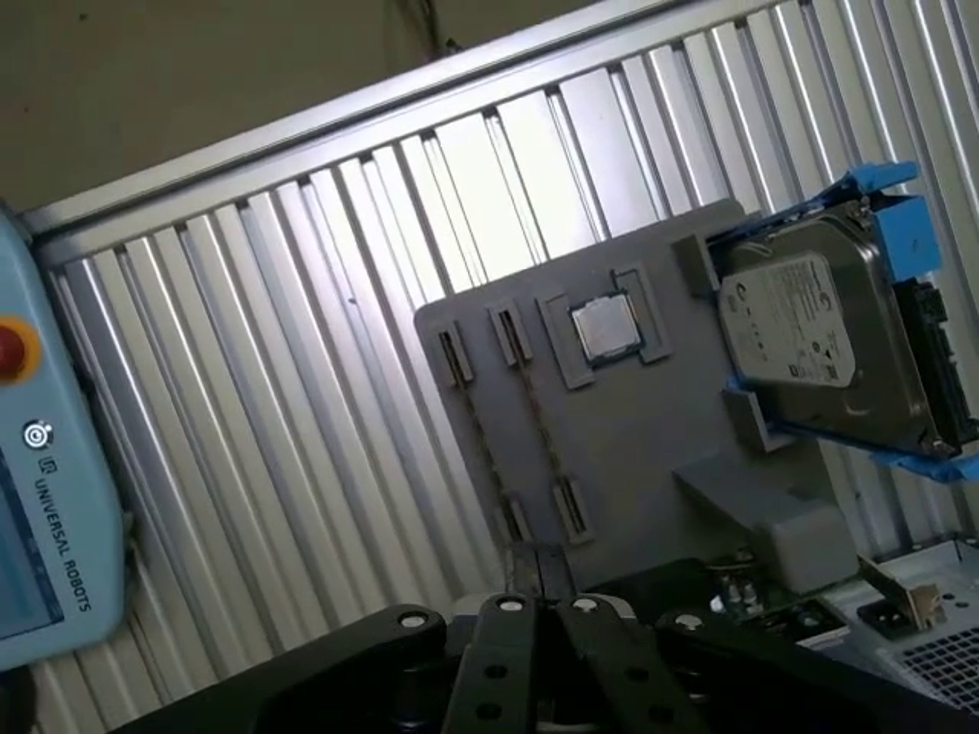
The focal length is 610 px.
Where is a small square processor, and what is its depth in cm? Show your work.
Pixel: (608, 324)
Endpoints: (597, 299), (616, 357)
Apparent span = sqrt((616 - 597)^2 + (357 - 299)^2) = 61 px
Actual span ≈ 3.5 cm
Distance = focal length * actual span / apparent span = 610 * 3.5 / 61 = 35.0 cm
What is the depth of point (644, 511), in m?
0.37
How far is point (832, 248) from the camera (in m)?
0.23
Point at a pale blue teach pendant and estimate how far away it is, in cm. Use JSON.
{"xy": [46, 490], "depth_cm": 33.5}
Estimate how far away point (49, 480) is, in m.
0.33
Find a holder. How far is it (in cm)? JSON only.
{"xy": [643, 444], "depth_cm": 36.4}
